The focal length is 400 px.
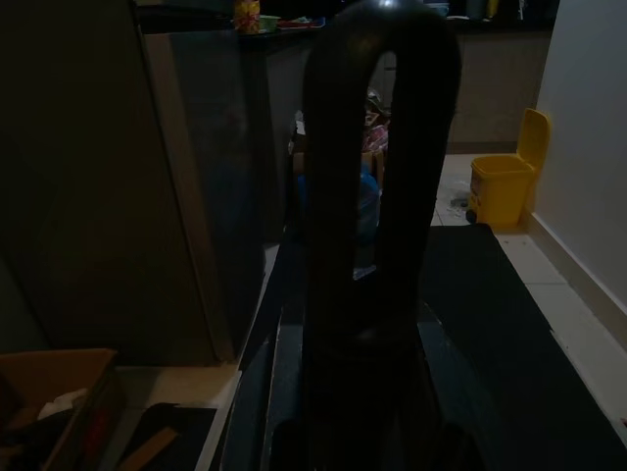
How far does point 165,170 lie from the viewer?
0.85m

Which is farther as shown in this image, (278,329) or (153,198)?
(153,198)

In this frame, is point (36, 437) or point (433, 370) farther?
point (36, 437)

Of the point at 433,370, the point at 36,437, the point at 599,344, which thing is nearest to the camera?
the point at 433,370

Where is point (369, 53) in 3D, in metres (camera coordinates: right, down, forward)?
(0.008, -0.026, 0.058)

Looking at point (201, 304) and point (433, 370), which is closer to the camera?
point (433, 370)

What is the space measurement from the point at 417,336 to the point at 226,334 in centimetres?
106.0

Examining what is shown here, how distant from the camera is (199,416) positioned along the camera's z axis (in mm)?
1002

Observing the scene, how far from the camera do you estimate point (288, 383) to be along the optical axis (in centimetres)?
6.9

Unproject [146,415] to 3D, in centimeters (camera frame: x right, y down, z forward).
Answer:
(-42.8, 46.9, 101.0)

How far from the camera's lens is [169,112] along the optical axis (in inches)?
31.38

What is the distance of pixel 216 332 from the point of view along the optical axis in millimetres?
1070

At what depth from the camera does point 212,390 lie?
3.513 feet

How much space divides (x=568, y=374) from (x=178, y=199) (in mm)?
1087

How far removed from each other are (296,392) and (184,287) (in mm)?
990

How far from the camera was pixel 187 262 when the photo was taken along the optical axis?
959mm

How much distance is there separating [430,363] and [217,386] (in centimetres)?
112.2

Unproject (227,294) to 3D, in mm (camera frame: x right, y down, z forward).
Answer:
(-231, 170, 1062)

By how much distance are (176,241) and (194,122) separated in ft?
0.91

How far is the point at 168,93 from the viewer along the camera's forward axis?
781 millimetres

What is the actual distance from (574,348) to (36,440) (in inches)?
54.25

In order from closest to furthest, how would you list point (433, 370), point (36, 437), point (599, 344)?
point (433, 370) → point (36, 437) → point (599, 344)

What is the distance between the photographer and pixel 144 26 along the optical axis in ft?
2.40
